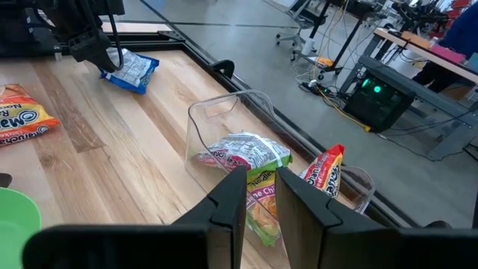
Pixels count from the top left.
**left or right for the blue packet at (131, 78)**
left

**left or right for the bowl at (20, 219)**
left

**Going 230 mm along the direction the fingers point: short of the bowl at (20, 219) still? Yes or no?**
No

**In the approach direction, what's the distance between the fingertips and the blue packet at (131, 78)? I need it in millimetres. Number only.**
388

